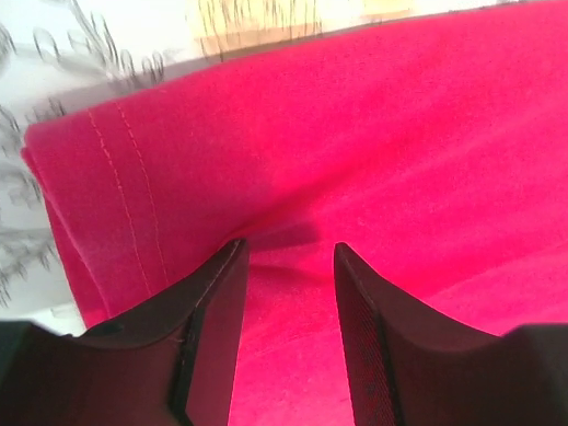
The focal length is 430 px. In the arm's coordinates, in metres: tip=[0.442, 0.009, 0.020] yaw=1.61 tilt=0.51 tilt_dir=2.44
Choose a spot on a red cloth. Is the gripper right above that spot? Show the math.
Red cloth: at (470, 147)
Where the gripper would land: (282, 243)
Gap right in the picture ~ 0.074 m
Gap up in the picture ~ 0.026 m
Picture right, in the arm's axes = (cos(yaw), sin(yaw)) = (cos(1.61), sin(1.61)) = (-0.039, 0.999)
Picture up, in the arm's axes = (-sin(yaw), cos(yaw)) = (-0.999, -0.039)
Move = gap right * picture right + gap up * picture up = 0.074 * (-0.039, 0.999) + 0.026 * (-0.999, -0.039) = (-0.029, 0.073) m
Goal = tip + move = (0.442, 0.009) + (-0.029, 0.073) = (0.413, 0.082) m
Length of the move = sqrt((-0.029)**2 + 0.073**2) = 0.079 m
Lined up (within 0.02 m)? 0.079 >= 0.02, so no
